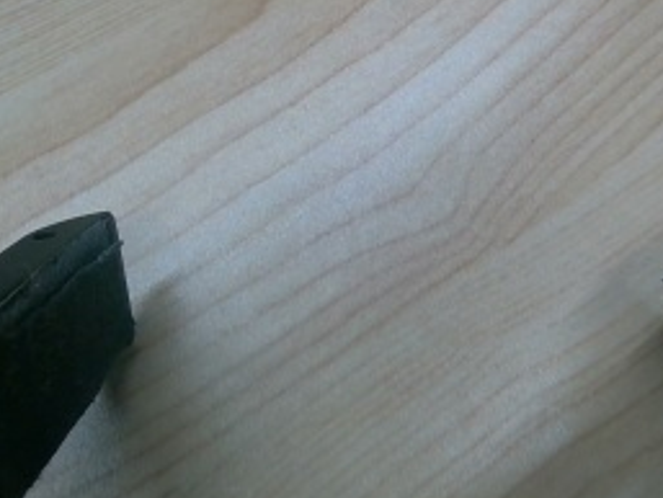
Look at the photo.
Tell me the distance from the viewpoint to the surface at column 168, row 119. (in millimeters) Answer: The camera is separated from the surface at column 168, row 119 by 113 mm.
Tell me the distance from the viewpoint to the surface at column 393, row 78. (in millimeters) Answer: The camera is separated from the surface at column 393, row 78 by 115 mm.
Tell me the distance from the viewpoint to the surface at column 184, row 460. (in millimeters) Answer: The camera is separated from the surface at column 184, row 460 by 89 mm.
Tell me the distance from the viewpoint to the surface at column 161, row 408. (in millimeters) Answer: The camera is separated from the surface at column 161, row 408 by 92 mm.
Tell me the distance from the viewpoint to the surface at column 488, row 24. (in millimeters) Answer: The camera is separated from the surface at column 488, row 24 by 120 mm.
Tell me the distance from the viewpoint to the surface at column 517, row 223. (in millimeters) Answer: The camera is separated from the surface at column 517, row 223 by 102 mm.
